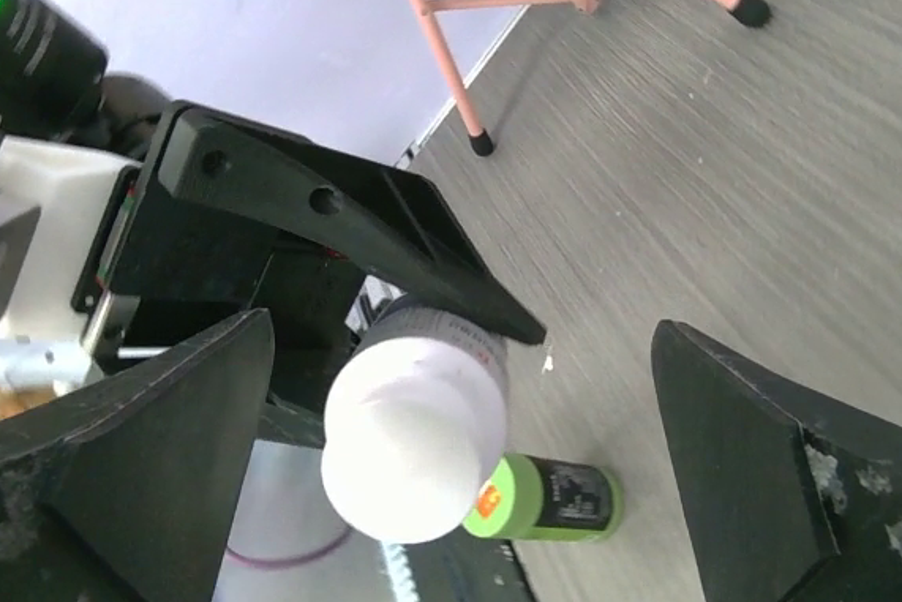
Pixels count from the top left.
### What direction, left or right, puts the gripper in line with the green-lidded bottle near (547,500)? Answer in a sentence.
The green-lidded bottle near (547,500) is positioned to the gripper's right.

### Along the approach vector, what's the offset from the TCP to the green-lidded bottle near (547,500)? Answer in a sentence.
Projected onto the approach axis, the distance from the fingertips to the green-lidded bottle near (547,500) comes to 60 millimeters.

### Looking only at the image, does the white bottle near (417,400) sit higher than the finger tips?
No.

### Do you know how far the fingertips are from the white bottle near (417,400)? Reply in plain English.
Straight-line range from the fingertips to the white bottle near (417,400): 26 millimeters.

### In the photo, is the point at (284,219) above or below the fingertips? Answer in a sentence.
In the photo, the point at (284,219) is above the fingertips.

